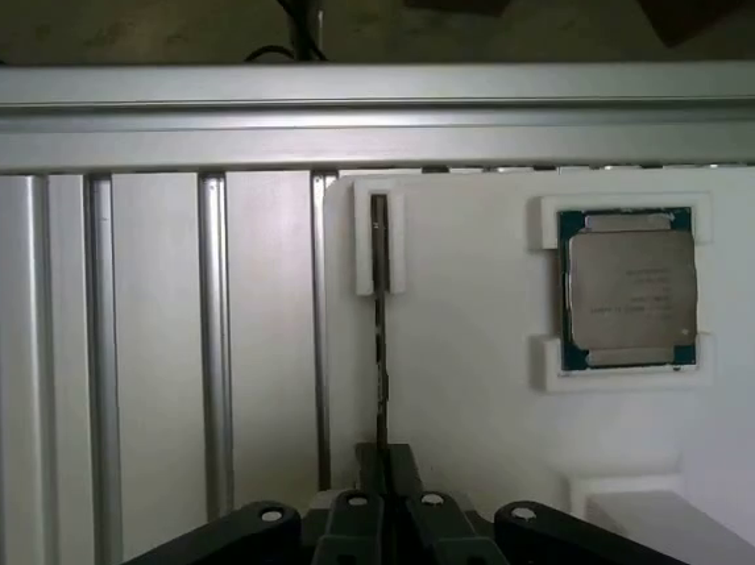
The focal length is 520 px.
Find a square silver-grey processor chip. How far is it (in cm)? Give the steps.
Pixel: (631, 285)
Endpoints: (631, 231), (631, 362)
Size in pixels = 362 - 231 = 131 px
Actual size: about 4.3 cm
Distance from the camera = focal length * actual size / size in pixels = 520 * 4.3 / 131 = 17.1 cm
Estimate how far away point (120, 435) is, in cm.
18.0
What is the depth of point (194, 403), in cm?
18.1
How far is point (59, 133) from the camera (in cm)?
18.0
